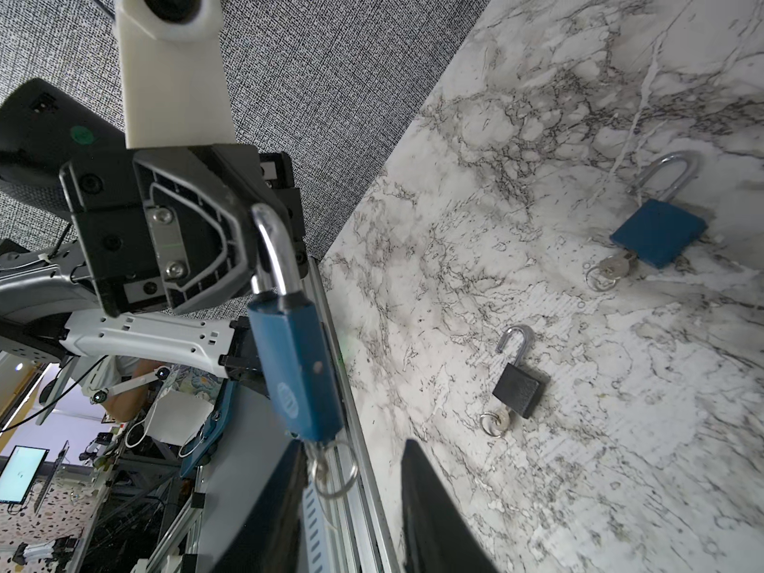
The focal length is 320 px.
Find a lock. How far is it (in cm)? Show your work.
Position in the image: (656, 233)
Endpoints: (637, 256), (699, 157)
Size in pixels = √((699 − 637)² + (256 − 157)²) = 117 px
True size ≈ 7.6 cm
Distance = focal length × true size / size in pixels = 320 × 7.6 / 117 = 20.8 cm
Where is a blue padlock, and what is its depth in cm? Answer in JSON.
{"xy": [297, 365], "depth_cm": 8.4}
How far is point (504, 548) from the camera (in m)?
0.224
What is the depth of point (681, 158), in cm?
22.6
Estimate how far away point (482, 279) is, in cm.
32.9
